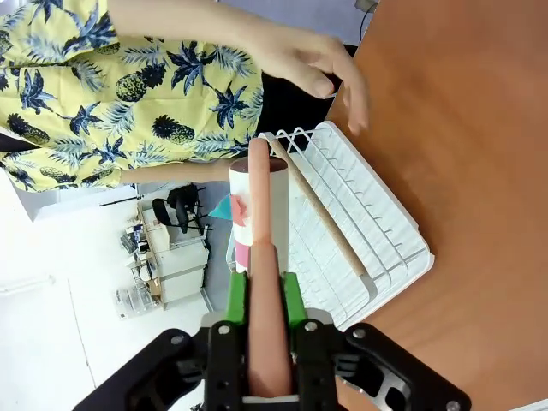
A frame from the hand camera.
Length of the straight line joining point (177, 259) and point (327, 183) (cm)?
About 443.9 cm
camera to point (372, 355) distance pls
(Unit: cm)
About 9.4 cm
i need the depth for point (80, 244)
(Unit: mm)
About 4130 mm
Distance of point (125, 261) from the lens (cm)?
About 494.7 cm
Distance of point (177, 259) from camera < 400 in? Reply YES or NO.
YES
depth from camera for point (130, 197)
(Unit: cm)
About 416.1 cm
